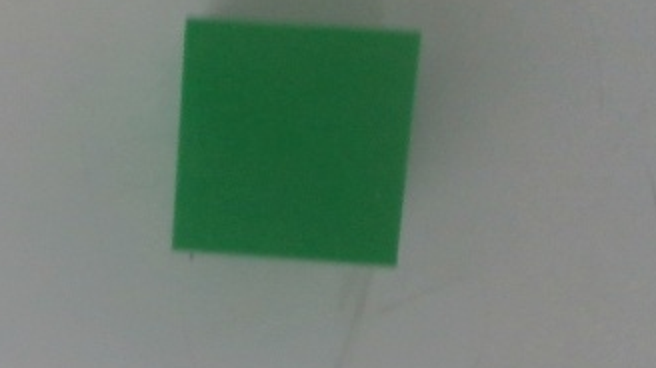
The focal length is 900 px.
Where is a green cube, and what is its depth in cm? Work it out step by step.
Pixel: (295, 89)
Edge pixels: (285, 257), (303, 26)
Span in the image = √((303 − 285)² + (257 − 26)²) = 232 px
Actual span ≈ 5.0 cm
Depth = focal length × actual span / span in the image = 900 × 5.0 / 232 = 19.4 cm
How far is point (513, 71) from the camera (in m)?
0.231
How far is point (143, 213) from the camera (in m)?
0.244
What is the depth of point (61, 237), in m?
0.246
